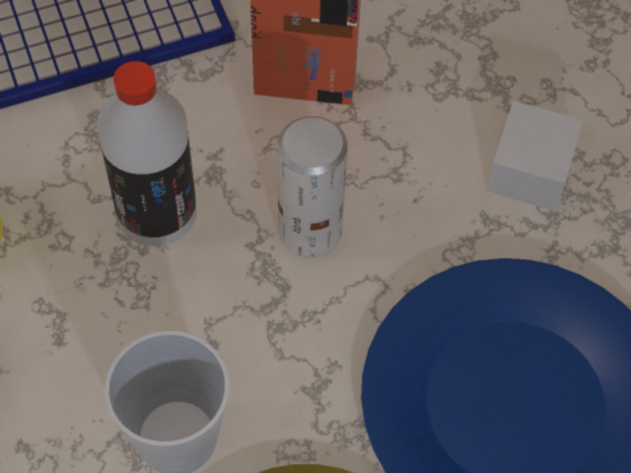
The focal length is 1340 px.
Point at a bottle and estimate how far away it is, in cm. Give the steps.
Location: (147, 158)
Opposite edges: (105, 162), (189, 145)
Apparent span = √((189 − 105)² + (162 − 145)²) = 86 px
Physical span ≈ 6.5 cm
Distance = focal length × physical span ÷ apparent span = 1340 × 6.5 ÷ 86 = 101.3 cm
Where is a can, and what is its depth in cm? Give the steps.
Location: (311, 185)
Opposite edges: (278, 186), (344, 186)
Apparent span = 344 − 278 = 66 px
Physical span ≈ 5.1 cm
Distance = focal length × physical span ÷ apparent span = 1340 × 5.1 ÷ 66 = 103.5 cm
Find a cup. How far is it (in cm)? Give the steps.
Location: (169, 399)
Opposite edges: (148, 464), (181, 332)
Apparent span = √((181 − 148)² + (464 − 332)²) = 136 px
Physical span ≈ 10.4 cm
Distance = focal length × physical span ÷ apparent span = 1340 × 10.4 ÷ 136 = 102.5 cm
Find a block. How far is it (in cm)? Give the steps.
Location: (534, 156)
Opposite edges: (521, 200), (547, 111)
Apparent span = √((547 − 521)² + (200 − 111)²) = 93 px
Physical span ≈ 7.8 cm
Distance = focal length × physical span ÷ apparent span = 1340 × 7.8 ÷ 93 = 112.4 cm
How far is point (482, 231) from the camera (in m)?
1.125
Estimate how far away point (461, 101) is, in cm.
119.0
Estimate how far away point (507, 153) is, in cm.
111.1
